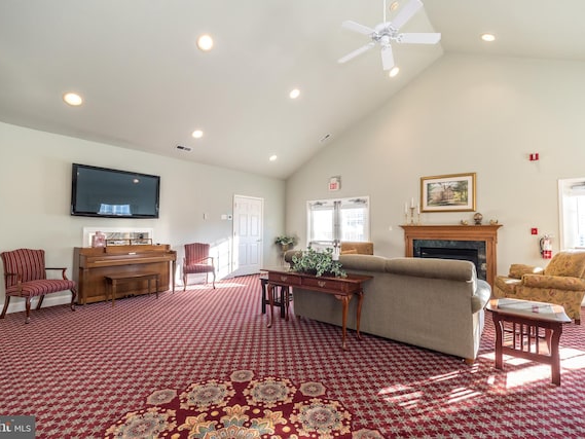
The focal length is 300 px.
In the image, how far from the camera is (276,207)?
8852 mm

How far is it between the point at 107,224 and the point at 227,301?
8.46 feet

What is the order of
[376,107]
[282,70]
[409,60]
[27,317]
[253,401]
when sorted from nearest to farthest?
[253,401]
[27,317]
[282,70]
[409,60]
[376,107]

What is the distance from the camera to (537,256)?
5173 mm

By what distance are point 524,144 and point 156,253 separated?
22.7 ft

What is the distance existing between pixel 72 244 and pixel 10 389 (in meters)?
3.24

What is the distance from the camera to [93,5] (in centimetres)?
322

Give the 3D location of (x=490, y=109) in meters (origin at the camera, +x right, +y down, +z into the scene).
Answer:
(3.74, -2.07, 5.70)

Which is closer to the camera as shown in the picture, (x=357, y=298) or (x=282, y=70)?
(x=357, y=298)

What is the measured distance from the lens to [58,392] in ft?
7.38

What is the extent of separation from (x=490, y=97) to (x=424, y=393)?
5709mm

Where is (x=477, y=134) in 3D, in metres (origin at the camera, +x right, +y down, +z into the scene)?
(3.57, -1.64, 5.83)

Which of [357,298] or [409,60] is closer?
[357,298]

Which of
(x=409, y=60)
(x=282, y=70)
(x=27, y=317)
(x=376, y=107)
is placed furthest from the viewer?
(x=376, y=107)

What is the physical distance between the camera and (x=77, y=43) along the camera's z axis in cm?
356

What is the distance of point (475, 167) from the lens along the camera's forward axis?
19.1ft

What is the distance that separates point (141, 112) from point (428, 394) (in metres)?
5.33

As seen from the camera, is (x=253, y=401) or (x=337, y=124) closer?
(x=253, y=401)

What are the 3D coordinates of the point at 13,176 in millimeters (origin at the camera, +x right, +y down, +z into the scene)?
(-4096, -633, 4452)

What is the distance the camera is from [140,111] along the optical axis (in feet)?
16.1

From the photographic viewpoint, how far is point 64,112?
449 centimetres

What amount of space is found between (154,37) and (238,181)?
427 cm

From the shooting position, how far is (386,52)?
3.56 m
